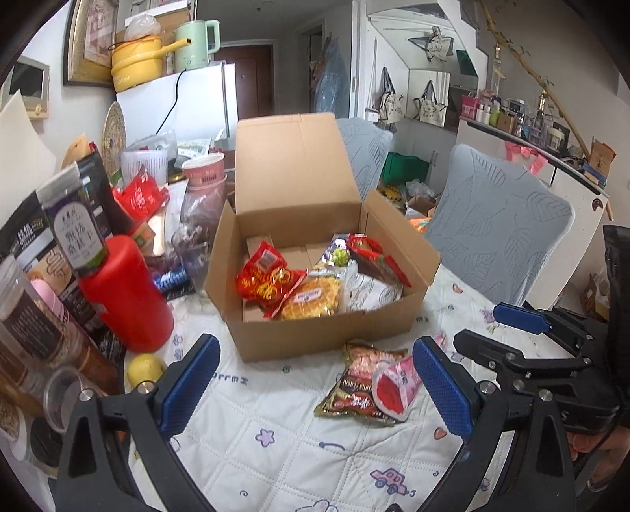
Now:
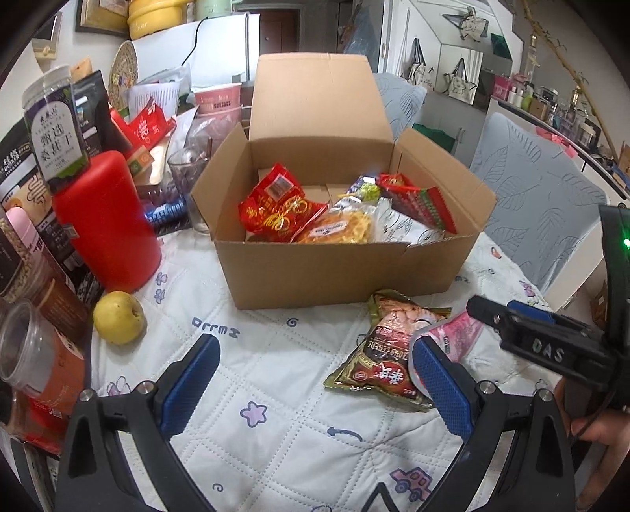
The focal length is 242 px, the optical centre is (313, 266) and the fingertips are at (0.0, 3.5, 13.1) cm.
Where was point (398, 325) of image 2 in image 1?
[363, 366]
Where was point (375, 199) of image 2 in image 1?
[345, 262]
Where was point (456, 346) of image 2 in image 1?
[413, 377]
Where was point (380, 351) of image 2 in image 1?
[351, 386]
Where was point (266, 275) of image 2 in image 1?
[264, 339]
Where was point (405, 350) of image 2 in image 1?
[369, 384]
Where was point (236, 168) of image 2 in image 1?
[230, 247]
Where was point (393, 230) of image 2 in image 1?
[359, 291]
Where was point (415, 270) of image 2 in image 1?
[375, 324]
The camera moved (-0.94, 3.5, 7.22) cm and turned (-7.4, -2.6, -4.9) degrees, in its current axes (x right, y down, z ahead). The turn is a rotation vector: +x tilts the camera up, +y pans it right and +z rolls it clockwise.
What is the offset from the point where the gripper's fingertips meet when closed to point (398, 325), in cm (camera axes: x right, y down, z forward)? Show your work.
Same point in image 1: (363, 366)
Lens distortion: small
With the camera's turn undone = (363, 366) rotated by (7.4, 2.6, 4.9) degrees = (365, 336)
Parallax in x = 365 − 398 = -33 px
Pixels from centre = 365 − 313 = 52 px
Depth = (focal length × move right − pixels from centre × move ahead) ÷ parallax = (242 × (-0.94) − 52 × 7.22) ÷ (-33) = (-227.48 − 375.44) ÷ (-33) = -602.92 ÷ (-33) = 18.3 cm
Right of the camera ≈ 6.8 cm
Down from the camera ≈ 4.7 cm
From the fingertips = (right, down, depth) − fingertips = (6.8, 4.7, 18.3) − (0.0, 3.5, 13.1) = (6.8, 1.2, 5.2) cm
Between the fingers? no
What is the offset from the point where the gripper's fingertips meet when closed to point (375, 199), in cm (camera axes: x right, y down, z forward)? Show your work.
Same point in image 1: (345, 262)
Lens distortion: too large to triangulate
Estimated depth ≈ 28.0 cm
Right of the camera ≈ 7.5 cm
Down from the camera ≈ -8.1 cm
From the fingertips = (right, down, depth) − fingertips = (7.5, -8.1, 28.0) − (0.0, 3.5, 13.1) = (7.5, -11.6, 14.9) cm
Between the fingers? no
